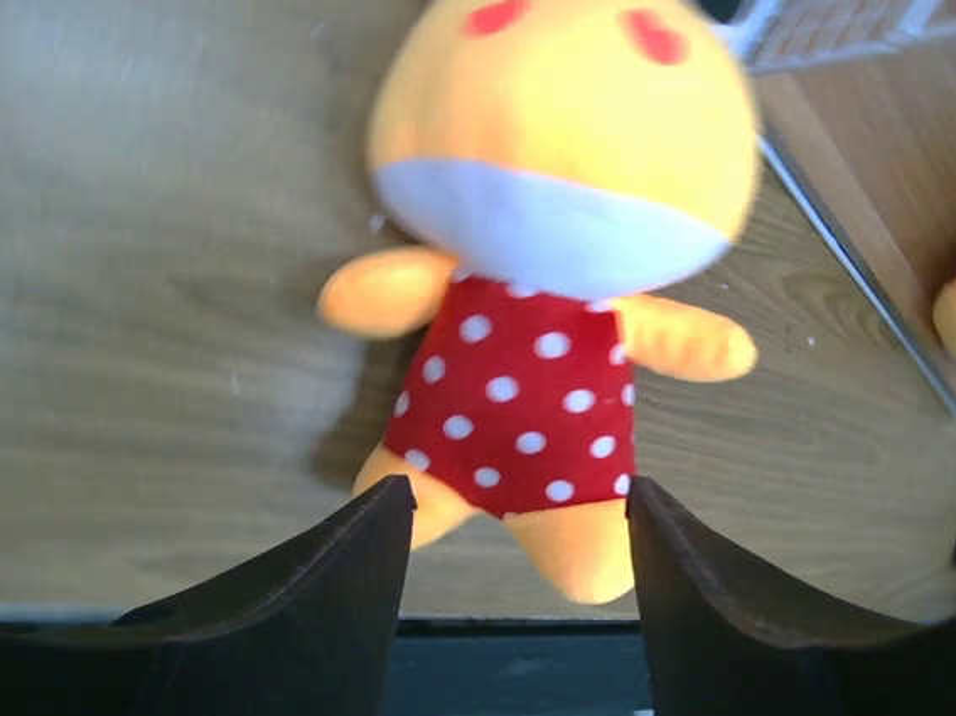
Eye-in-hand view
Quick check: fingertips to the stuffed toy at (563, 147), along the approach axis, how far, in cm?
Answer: 7 centimeters
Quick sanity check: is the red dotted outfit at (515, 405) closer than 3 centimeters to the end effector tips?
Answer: no
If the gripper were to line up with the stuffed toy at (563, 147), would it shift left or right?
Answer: right
